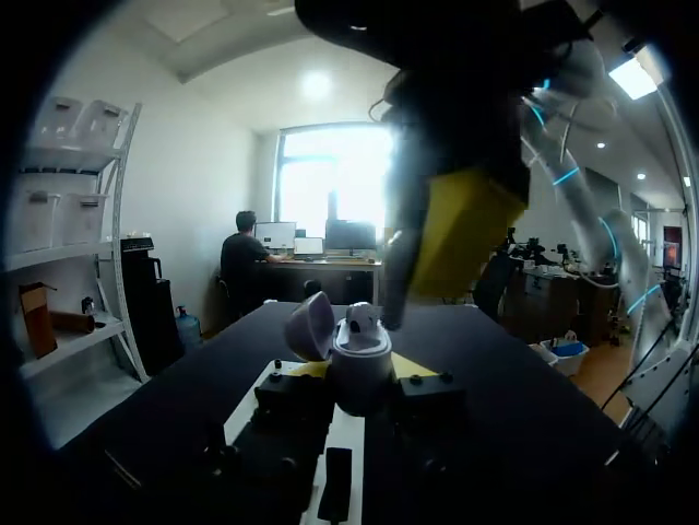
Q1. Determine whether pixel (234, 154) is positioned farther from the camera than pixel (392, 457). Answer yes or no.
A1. yes

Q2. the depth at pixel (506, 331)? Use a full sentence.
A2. The camera sees pixel (506, 331) at a depth of 45 centimeters.

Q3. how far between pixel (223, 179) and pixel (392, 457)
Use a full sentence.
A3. The actual distance between pixel (223, 179) and pixel (392, 457) is close to 288 centimeters.

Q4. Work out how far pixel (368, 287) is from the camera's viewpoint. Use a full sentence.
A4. Pixel (368, 287) lies at roughly 229 centimeters from the camera.

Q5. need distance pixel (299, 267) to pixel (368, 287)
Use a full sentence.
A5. distance from pixel (299, 267) to pixel (368, 287) is roughly 70 centimeters

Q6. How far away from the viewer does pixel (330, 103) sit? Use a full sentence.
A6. From the look of it, pixel (330, 103) is 230 centimeters from the camera.

